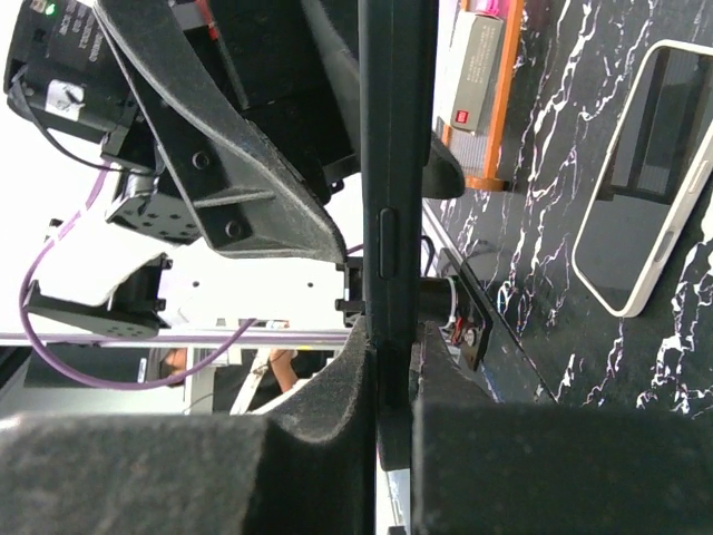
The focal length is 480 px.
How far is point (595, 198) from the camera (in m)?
0.321
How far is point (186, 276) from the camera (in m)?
0.508
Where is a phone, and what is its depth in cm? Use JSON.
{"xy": [690, 94], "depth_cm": 24.7}
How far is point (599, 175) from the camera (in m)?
0.318
